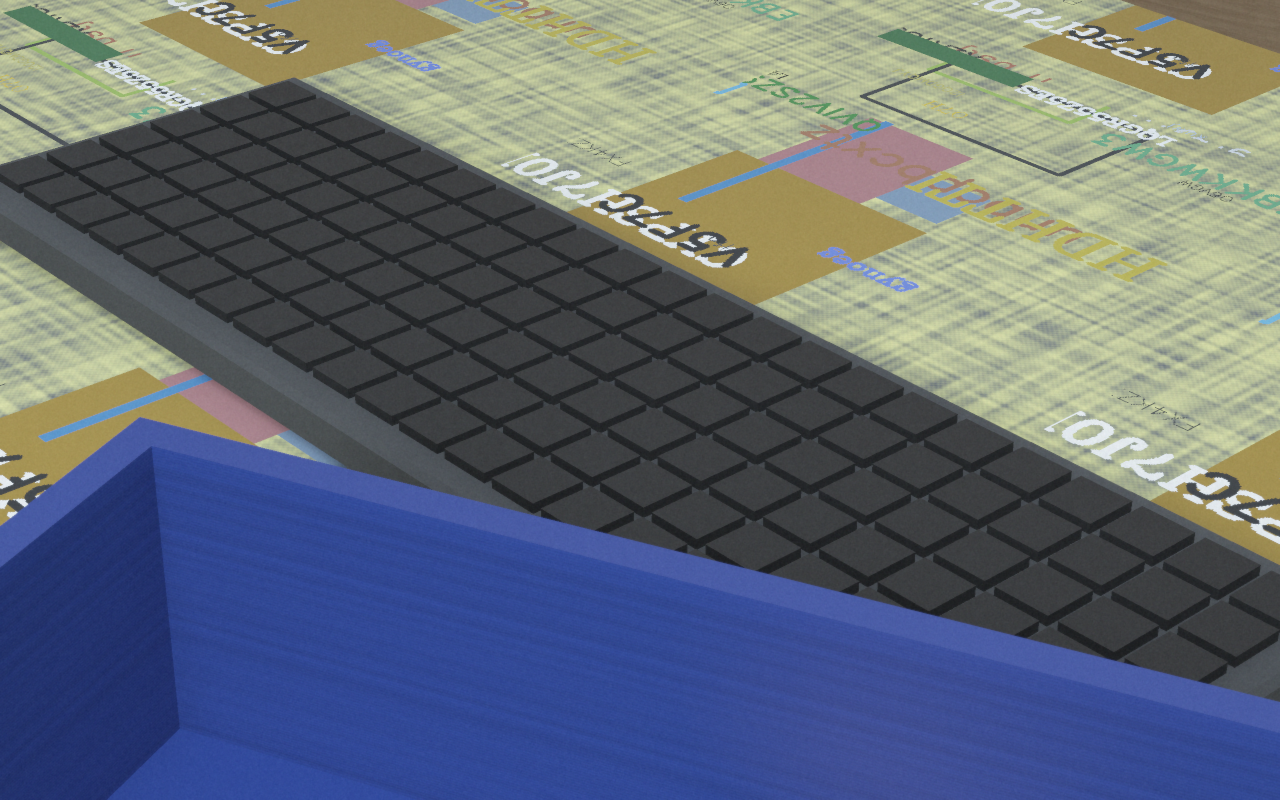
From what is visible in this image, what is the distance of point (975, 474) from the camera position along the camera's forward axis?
2.058 ft

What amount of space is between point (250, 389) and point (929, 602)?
0.21 m

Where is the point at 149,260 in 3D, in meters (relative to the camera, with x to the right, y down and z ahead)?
(-0.141, -0.040, 0.729)

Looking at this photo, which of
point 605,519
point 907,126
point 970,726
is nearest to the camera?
point 970,726

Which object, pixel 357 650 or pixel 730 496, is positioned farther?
pixel 730 496

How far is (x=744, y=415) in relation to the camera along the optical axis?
2.153 feet

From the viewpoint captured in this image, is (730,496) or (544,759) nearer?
(544,759)

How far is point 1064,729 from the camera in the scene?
0.46 m

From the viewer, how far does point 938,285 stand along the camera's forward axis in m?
0.76

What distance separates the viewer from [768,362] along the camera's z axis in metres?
0.68

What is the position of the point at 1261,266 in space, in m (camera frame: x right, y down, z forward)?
(0.189, -0.041, 0.770)

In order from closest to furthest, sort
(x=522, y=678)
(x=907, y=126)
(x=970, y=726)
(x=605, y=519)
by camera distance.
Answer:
(x=970, y=726) → (x=522, y=678) → (x=605, y=519) → (x=907, y=126)

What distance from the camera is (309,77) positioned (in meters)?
0.90

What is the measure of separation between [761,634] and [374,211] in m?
0.32

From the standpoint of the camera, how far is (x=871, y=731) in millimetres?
476

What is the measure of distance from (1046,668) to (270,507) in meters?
0.16

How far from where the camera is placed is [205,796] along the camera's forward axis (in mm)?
536

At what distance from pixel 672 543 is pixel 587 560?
11.3 cm

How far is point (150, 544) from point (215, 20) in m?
0.45

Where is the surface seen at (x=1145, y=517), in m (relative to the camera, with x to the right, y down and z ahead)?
(0.122, 0.028, 0.610)

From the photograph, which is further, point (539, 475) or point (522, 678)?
point (539, 475)

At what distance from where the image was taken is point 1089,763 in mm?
458

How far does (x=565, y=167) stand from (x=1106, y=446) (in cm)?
23.3
